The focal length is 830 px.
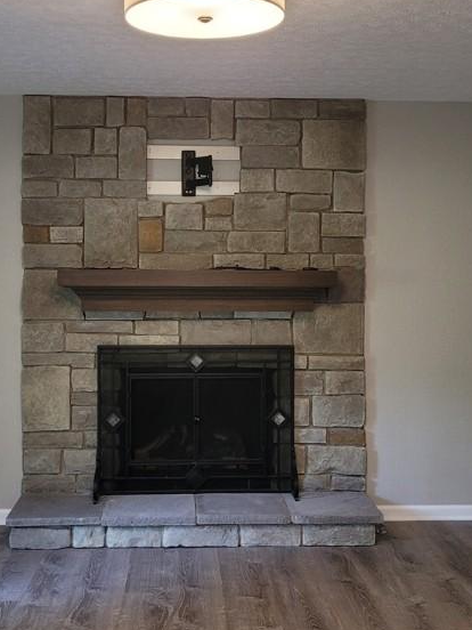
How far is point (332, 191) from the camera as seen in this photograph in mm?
4552

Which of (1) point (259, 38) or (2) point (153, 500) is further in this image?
(2) point (153, 500)

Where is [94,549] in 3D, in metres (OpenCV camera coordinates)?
(-0.69, 1.14, 4.13)

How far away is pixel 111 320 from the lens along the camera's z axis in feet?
14.8

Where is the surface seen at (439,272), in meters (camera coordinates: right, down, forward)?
(1.13, -0.24, 4.63)

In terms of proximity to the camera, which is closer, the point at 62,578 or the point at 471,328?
the point at 62,578

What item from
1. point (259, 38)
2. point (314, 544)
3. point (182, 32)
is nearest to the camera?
point (182, 32)

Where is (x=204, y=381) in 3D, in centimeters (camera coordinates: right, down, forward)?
(-17, 36, 457)

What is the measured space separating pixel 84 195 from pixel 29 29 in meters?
1.35

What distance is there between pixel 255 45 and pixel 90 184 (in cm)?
140

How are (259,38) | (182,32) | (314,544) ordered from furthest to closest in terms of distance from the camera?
(314,544) → (259,38) → (182,32)

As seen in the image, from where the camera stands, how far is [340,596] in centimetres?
358

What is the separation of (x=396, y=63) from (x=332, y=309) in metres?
1.41

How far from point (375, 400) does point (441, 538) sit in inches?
31.0

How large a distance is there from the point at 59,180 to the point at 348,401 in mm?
1966

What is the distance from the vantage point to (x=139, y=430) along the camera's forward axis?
456cm

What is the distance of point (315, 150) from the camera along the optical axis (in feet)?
14.8

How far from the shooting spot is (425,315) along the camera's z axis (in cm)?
463

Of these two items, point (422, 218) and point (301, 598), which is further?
point (422, 218)

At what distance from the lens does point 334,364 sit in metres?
4.59

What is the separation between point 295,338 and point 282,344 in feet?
0.27

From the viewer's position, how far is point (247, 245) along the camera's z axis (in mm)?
4527

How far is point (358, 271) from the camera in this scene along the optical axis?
180 inches
